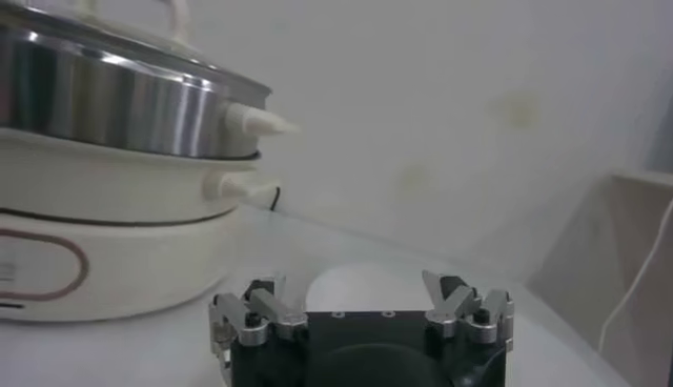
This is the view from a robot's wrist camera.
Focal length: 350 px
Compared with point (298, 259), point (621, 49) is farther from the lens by 96 millimeters.
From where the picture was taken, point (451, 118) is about 641 millimeters away.
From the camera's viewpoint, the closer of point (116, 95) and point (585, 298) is point (116, 95).
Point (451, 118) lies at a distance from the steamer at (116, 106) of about 548 millimeters.
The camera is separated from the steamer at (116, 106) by 233 millimeters.
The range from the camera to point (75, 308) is 254 millimeters.
